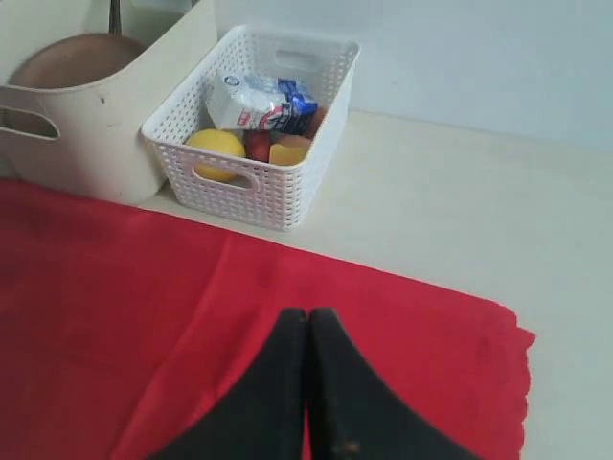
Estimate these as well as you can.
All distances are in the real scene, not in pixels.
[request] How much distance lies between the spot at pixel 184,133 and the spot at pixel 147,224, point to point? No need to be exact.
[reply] 10 centimetres
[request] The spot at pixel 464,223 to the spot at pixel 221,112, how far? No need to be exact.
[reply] 25 centimetres
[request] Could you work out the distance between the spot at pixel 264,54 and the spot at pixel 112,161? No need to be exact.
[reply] 23 centimetres
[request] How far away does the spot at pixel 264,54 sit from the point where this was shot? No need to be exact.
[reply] 55 centimetres
